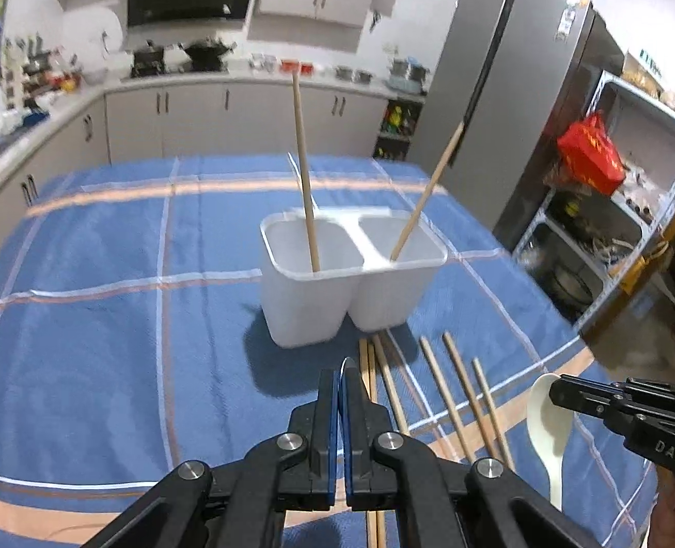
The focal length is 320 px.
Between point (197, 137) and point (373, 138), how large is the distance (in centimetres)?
129.7

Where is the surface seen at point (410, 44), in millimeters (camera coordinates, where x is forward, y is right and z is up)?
(2285, 654, 2115)

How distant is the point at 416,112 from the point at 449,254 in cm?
231.4

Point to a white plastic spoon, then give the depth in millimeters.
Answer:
(548, 425), 155 millimeters

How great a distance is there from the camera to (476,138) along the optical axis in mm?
1481

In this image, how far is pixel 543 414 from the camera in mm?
160

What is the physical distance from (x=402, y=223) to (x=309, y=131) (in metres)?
2.062

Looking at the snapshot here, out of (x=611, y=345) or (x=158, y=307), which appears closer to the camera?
(x=158, y=307)

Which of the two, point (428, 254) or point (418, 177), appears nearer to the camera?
point (428, 254)

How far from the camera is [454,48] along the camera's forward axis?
4.792ft

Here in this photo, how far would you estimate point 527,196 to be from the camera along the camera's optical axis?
1.385 meters

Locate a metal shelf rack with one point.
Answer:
[633,214]

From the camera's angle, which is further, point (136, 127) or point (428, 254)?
point (136, 127)

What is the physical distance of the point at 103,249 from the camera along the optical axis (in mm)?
304

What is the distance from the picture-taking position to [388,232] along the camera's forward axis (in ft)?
0.992

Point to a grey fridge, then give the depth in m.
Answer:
[512,122], 1.250 m

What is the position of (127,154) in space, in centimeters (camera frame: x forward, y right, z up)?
(165.8, -138.4, 82.0)

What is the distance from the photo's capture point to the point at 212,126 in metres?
1.803

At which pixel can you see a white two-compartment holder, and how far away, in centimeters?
[352,281], 23.3 centimeters

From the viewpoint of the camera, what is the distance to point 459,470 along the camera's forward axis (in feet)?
0.219

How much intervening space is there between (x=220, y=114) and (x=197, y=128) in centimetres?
17.7
